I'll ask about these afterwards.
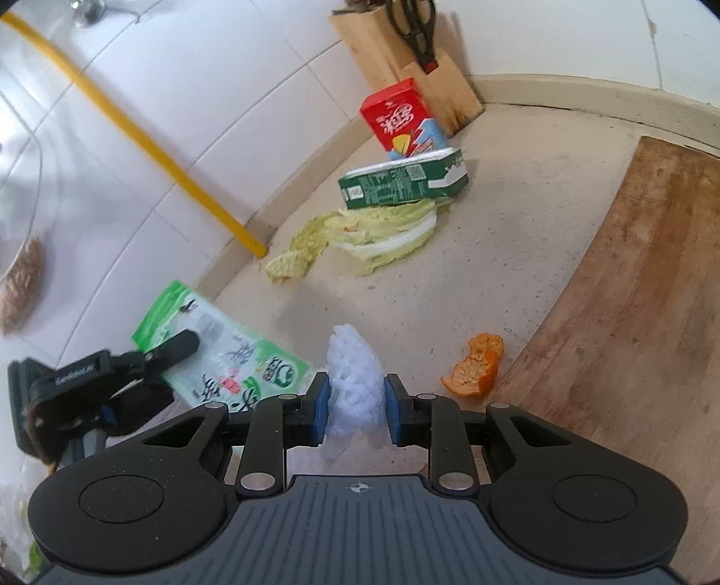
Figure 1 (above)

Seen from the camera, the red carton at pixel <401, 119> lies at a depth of 31.9 cm.
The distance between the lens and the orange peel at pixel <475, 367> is 20.2 cm.
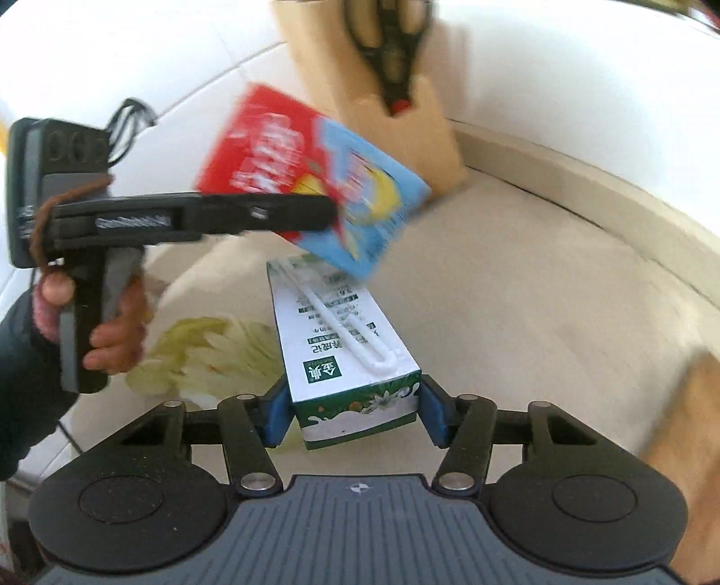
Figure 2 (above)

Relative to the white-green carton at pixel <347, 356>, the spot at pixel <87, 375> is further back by 3.4 cm.
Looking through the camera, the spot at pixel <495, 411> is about 8.4 cm away.
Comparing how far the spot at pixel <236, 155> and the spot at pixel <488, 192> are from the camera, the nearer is the spot at pixel <236, 155>.
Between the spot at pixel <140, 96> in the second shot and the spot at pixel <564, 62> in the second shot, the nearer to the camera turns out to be the spot at pixel <564, 62> in the second shot.
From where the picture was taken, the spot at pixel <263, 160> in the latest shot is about 12.9 cm away.
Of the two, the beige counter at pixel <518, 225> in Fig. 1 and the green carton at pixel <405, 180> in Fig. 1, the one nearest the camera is the beige counter.
